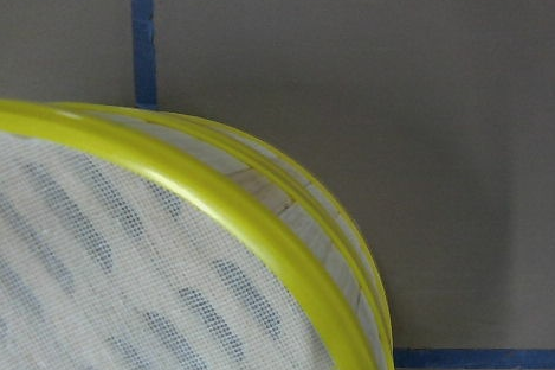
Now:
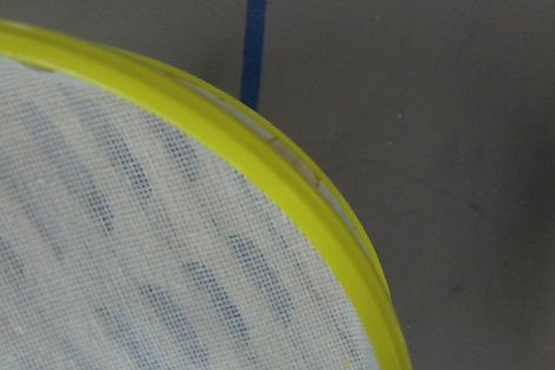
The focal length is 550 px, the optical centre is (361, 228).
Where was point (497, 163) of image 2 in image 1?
out of view
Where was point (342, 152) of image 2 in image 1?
out of view
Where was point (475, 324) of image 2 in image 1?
out of view
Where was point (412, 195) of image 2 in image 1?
out of view
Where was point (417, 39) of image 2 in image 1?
out of view
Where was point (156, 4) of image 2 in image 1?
out of view
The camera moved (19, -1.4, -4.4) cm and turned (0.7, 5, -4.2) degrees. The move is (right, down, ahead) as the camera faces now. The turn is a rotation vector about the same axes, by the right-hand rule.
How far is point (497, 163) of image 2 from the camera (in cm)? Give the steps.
Match in image 1: out of view, so can't triangulate
Depth by eye: about 30.6 cm
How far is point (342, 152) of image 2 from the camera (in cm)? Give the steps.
Match in image 1: out of view, so can't triangulate
Depth by eye: about 30.1 cm
